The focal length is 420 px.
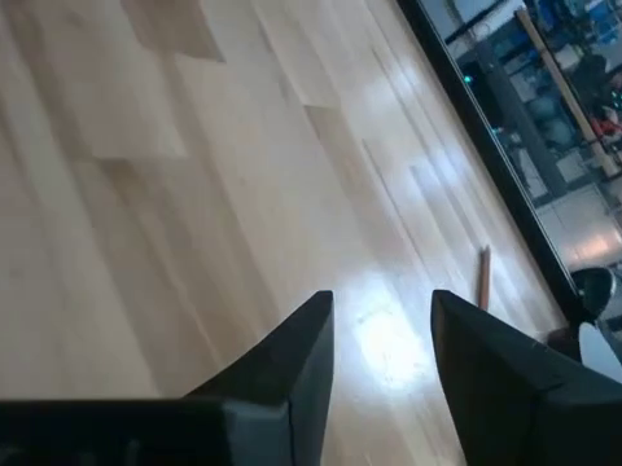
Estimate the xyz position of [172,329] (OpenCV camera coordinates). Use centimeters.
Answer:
(-4.2, 3.0, 13.5)

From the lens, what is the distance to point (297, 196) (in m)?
0.207

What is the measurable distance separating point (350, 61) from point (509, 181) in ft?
0.845

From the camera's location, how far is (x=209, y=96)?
196mm

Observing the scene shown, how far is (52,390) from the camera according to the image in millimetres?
108

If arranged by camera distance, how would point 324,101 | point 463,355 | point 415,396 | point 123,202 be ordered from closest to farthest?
point 463,355, point 123,202, point 415,396, point 324,101

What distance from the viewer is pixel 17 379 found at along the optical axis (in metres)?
0.105

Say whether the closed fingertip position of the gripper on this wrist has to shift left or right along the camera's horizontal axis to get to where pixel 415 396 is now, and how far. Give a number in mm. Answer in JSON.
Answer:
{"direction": "right", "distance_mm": 30}

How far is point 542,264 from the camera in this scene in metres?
0.443

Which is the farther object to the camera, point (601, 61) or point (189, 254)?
point (601, 61)

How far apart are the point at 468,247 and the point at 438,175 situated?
0.067 meters

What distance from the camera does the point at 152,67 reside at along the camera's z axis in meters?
0.180

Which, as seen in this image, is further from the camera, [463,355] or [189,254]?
[189,254]

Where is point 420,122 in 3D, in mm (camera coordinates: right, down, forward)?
(100, -101, 377)

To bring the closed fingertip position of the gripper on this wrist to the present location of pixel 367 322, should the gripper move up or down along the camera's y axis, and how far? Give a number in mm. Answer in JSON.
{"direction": "down", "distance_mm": 24}

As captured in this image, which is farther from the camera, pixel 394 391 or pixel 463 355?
pixel 394 391

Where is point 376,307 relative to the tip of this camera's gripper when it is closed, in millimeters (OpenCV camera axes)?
(13, 19, 103)

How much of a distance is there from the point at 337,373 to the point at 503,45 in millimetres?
3051

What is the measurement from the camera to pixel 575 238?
2.991 metres

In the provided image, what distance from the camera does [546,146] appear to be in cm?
269.7

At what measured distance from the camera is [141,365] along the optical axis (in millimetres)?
124

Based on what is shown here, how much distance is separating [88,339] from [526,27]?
312.8 centimetres

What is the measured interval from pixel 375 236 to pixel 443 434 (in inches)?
4.26

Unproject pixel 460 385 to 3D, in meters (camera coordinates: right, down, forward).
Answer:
(0.030, 0.031, 0.083)

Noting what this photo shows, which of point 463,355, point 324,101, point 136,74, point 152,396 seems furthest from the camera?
point 324,101

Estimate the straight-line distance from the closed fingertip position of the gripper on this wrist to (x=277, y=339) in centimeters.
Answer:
4.0
